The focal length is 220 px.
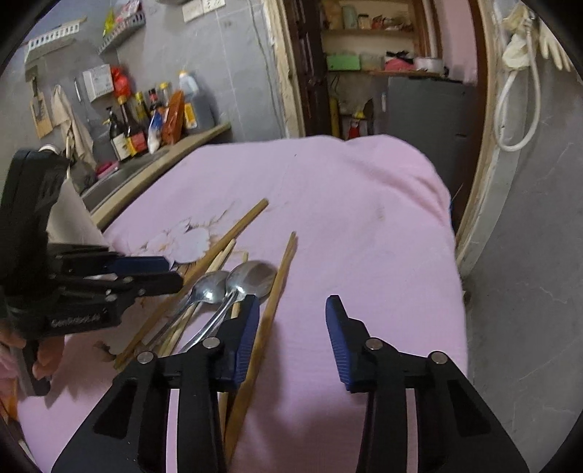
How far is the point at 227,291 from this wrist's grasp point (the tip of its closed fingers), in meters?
0.055

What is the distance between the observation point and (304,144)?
357 mm

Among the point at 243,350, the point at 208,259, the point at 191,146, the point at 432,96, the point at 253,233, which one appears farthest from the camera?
the point at 432,96

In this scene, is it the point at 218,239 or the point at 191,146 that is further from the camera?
the point at 191,146

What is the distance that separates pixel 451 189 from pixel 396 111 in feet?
1.691

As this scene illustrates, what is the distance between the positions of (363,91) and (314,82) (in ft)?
2.537

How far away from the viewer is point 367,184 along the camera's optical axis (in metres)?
0.242

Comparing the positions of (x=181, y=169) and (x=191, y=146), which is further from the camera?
(x=191, y=146)

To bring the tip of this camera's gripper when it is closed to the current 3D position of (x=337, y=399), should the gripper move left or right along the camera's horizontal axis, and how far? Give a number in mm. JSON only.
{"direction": "right", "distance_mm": 26}

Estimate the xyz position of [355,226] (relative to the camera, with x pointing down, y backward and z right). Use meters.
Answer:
(-0.015, -0.198, 0.061)

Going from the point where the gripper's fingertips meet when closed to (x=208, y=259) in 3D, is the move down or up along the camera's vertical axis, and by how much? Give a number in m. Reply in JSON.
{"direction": "up", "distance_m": 0.021}

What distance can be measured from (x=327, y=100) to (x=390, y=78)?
2.062 ft

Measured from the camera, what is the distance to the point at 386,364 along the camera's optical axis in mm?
64

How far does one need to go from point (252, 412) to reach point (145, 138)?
2.936 ft

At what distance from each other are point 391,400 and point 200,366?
62 mm

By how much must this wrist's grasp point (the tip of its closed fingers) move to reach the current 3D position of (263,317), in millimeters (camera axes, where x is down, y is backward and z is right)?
(13, -15, -18)

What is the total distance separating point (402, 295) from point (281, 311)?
8.5 centimetres

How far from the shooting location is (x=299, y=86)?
61.2cm

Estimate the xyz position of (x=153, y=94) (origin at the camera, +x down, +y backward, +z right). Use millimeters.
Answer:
(-597, -625, -544)

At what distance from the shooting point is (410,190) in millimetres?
215

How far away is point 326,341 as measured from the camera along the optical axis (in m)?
0.127

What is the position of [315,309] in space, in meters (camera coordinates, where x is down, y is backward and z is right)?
(0.045, -0.146, 0.017)

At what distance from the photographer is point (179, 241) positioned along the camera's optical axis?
8.92 inches

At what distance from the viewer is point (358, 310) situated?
0.453 ft

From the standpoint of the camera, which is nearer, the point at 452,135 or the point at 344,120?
the point at 452,135

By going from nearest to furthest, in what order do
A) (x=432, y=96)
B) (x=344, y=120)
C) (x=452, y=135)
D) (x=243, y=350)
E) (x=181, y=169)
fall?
1. (x=243, y=350)
2. (x=181, y=169)
3. (x=432, y=96)
4. (x=452, y=135)
5. (x=344, y=120)

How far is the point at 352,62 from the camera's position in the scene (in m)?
1.237
